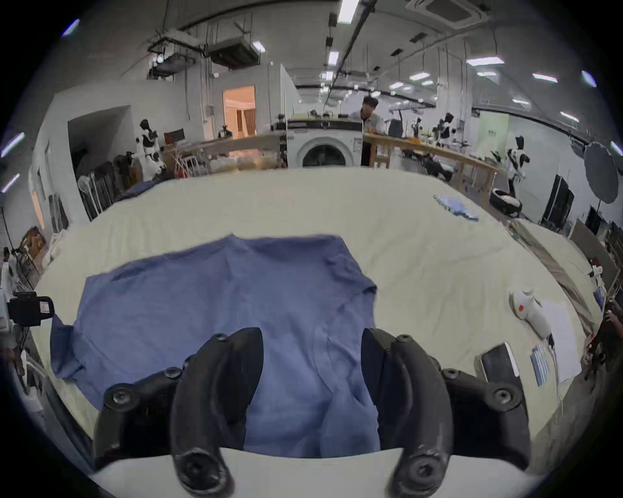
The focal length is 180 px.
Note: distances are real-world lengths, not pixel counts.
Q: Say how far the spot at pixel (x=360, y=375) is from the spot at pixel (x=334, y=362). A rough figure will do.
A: 36 millimetres
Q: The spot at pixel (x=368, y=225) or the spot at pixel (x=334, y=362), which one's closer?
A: the spot at pixel (x=334, y=362)
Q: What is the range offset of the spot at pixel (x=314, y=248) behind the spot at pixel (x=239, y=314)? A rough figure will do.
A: 84 millimetres
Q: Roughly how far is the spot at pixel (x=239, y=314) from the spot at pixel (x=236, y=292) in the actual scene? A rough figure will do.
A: 41 millimetres
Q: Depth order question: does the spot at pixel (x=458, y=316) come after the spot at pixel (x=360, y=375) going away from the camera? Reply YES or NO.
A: YES
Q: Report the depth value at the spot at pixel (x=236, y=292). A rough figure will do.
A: 271 millimetres
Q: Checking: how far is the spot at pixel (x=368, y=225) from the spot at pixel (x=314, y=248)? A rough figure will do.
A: 166 millimetres
